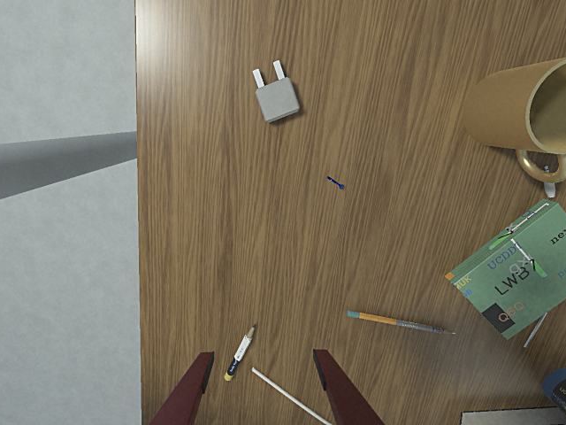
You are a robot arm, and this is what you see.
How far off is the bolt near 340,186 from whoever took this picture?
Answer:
0.355 m
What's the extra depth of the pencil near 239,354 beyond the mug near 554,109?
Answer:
0.090 m
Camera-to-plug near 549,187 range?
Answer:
0.363 m
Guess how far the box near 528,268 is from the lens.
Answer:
0.376 m
